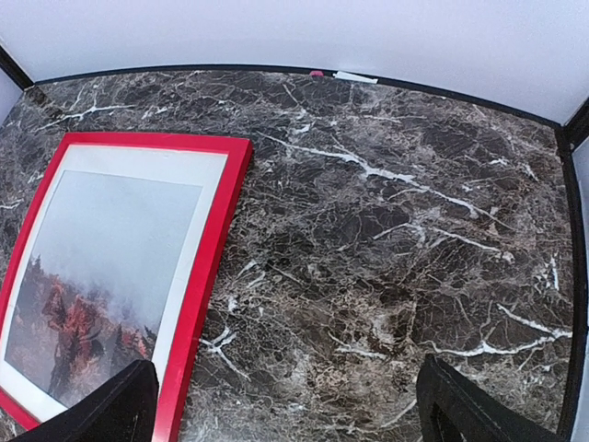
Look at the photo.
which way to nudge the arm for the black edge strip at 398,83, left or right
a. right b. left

a. right

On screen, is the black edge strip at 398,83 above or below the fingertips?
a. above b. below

a. above

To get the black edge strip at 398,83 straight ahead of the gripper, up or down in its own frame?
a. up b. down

a. up

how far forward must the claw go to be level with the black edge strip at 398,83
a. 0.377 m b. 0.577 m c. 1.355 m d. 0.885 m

a. 0.377 m

